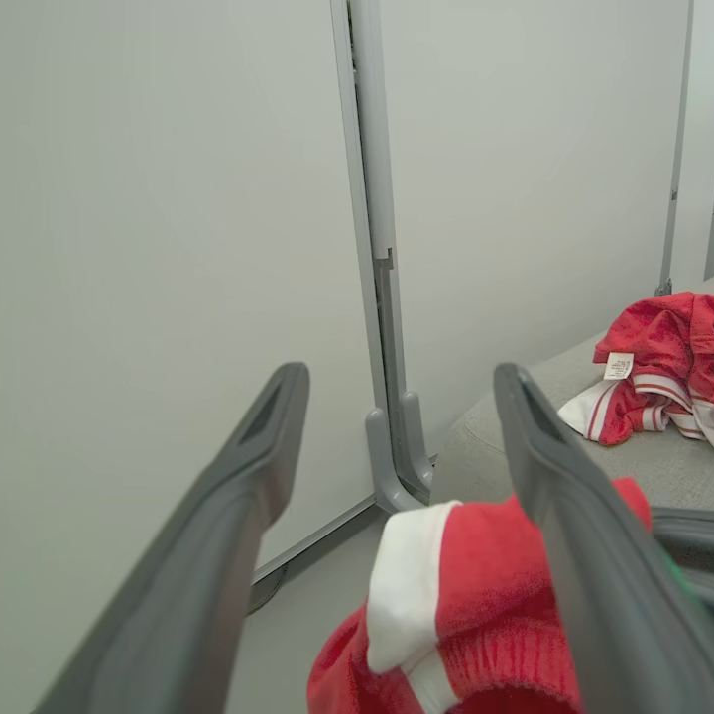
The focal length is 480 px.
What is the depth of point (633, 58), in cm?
107.2
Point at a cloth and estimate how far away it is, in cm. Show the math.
Location: (705, 385)
Edges: (673, 424), (692, 293)
Apparent size = sqrt((692 - 673)^2 + (424 - 293)^2) = 132 px
Real size: about 12.7 cm
Distance from the camera = focal length * real size / apparent size = 480 * 12.7 / 132 = 46.2 cm
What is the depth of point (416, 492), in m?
0.899
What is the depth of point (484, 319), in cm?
95.1
